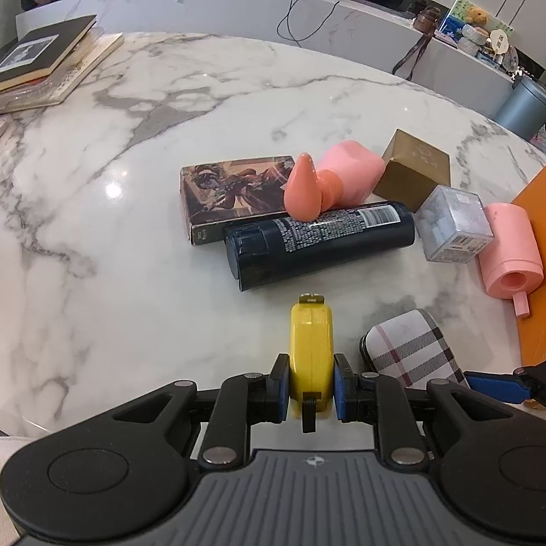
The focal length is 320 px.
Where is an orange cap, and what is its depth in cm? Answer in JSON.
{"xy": [339, 180], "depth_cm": 20.4}
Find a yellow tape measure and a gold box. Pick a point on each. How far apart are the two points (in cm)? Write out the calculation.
Yellow tape measure: pixel (311, 343), depth ≈ 13.9 cm
Gold box: pixel (414, 167), depth ≈ 23.9 cm
Difference in the image plane ≈ 14.6 cm
Depth difference = 23.9 - 13.9 = 10.0 cm
Total distance = √(difference in the image plane² + depth difference²) = √(14.6² + 10.0²) = 17.7 cm
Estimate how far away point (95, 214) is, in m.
0.20
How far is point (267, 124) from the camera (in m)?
0.28
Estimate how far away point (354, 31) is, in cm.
117.9
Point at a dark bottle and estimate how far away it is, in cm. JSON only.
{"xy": [318, 242], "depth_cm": 19.5}
